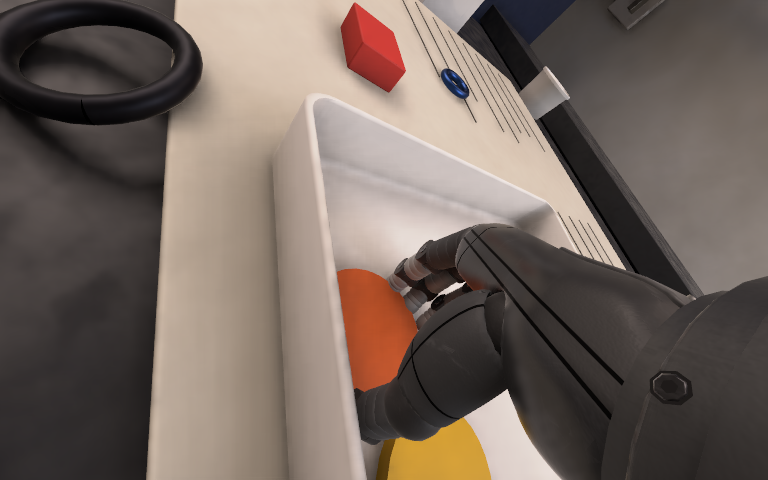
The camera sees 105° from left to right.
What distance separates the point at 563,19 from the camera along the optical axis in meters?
2.180

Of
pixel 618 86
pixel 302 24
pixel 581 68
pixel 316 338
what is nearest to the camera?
pixel 316 338

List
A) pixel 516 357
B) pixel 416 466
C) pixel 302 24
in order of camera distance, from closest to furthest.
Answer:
1. pixel 516 357
2. pixel 416 466
3. pixel 302 24

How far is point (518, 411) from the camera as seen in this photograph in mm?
62

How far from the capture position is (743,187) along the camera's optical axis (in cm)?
147.0

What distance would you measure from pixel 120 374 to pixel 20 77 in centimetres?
13.5

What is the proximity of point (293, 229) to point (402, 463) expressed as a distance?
11.3cm

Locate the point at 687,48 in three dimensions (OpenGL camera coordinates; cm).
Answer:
(169.9, 107.2, -166.4)

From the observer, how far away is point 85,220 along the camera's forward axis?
13.3 centimetres

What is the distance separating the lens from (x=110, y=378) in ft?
0.377

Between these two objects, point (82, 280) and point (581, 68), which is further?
point (581, 68)

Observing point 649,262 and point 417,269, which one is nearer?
point 417,269

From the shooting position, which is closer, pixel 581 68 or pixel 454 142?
pixel 454 142

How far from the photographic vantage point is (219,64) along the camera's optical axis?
190 mm

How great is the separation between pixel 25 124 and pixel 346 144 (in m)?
0.150

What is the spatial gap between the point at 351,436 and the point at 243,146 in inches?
6.21

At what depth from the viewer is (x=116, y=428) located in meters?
0.110

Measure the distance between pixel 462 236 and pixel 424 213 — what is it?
12.7 cm

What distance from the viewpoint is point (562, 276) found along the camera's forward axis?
6.3cm

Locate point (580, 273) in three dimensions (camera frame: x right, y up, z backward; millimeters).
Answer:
(41, -7, -62)

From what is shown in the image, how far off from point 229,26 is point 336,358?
246 mm

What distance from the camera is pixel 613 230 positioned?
0.983 metres

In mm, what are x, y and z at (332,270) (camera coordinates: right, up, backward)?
(-19, -11, -107)
